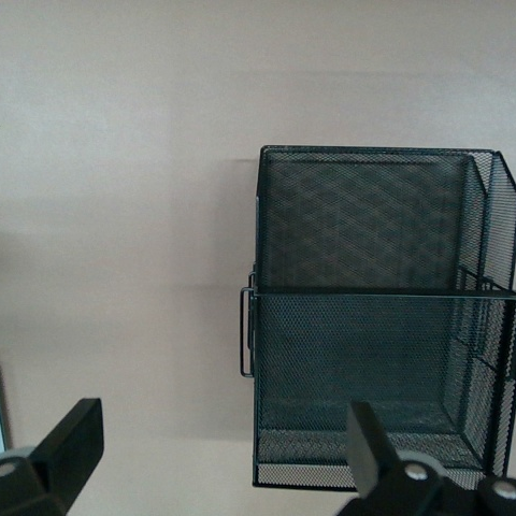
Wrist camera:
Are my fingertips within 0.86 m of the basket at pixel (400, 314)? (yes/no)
Yes.

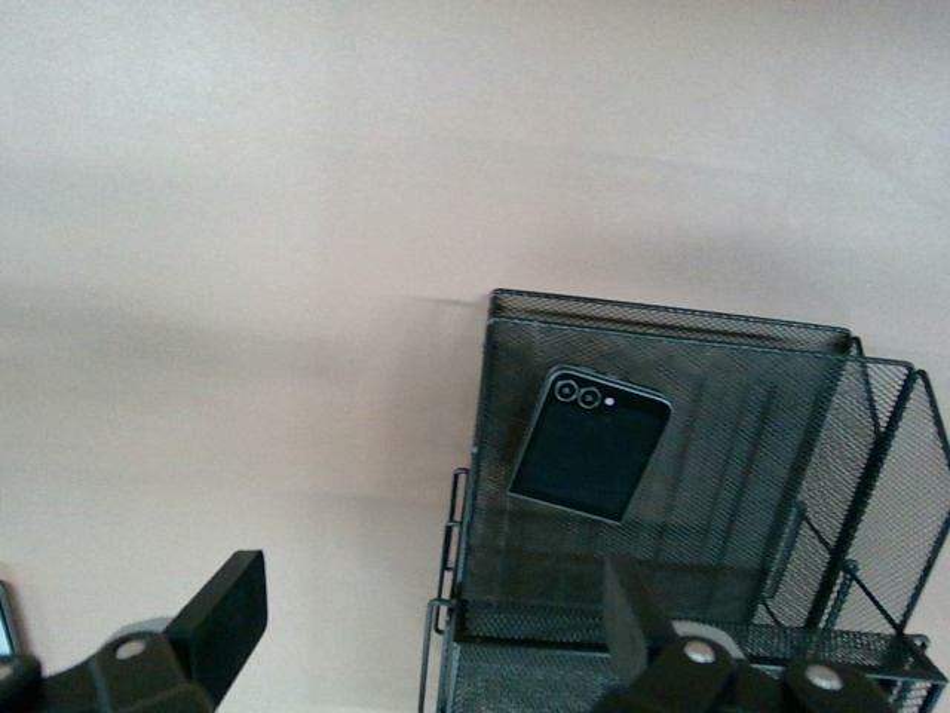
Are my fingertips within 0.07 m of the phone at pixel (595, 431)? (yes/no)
No.

